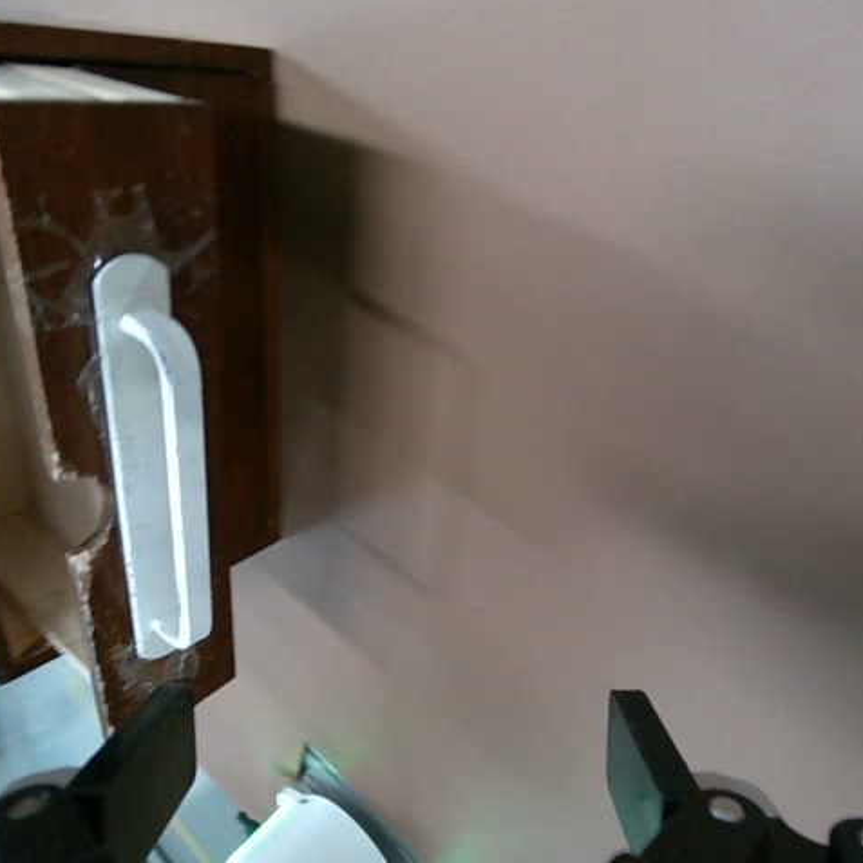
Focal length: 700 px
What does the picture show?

An open robot gripper near a dark brown wooden cabinet with a damaged, partly open front and a white handle, against a plain pale wall.

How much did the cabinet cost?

Can't tell from the photo.

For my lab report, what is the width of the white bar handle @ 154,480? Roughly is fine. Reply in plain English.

It's about 4 centimeters across.

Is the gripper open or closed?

It's open.

